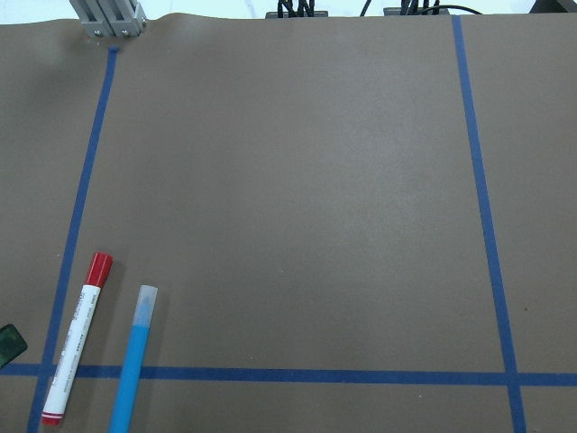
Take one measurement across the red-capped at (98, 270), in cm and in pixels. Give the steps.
Real size ~ 3.0 cm
Opposite edges: (93, 285), (104, 254)
Size in pixels = sqrt((104 - 93)**2 + (285 - 254)**2) = 33 px
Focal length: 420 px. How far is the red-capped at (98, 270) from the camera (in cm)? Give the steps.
Distance from the camera = focal length * real size / size in pixels = 420 * 3.0 / 33 = 38.2 cm
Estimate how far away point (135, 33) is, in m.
0.490
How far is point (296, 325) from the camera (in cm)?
36.6
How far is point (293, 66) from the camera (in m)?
0.472
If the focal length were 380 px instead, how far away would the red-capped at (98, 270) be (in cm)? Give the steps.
Distance from the camera = focal length * real size / size in pixels = 380 * 3.0 / 33 = 34.5 cm
